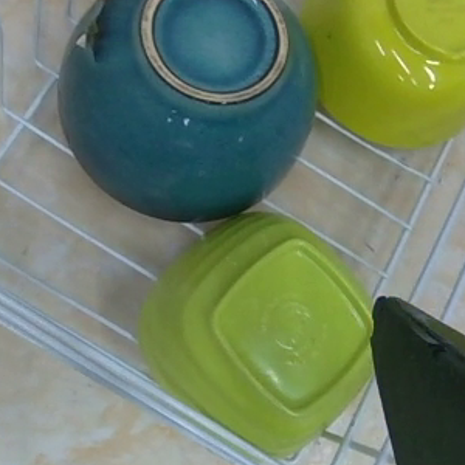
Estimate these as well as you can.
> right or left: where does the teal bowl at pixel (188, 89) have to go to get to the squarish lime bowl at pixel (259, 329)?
right
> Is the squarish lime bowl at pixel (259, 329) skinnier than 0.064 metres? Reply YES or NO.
NO
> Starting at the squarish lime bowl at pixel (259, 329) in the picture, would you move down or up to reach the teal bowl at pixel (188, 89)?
up
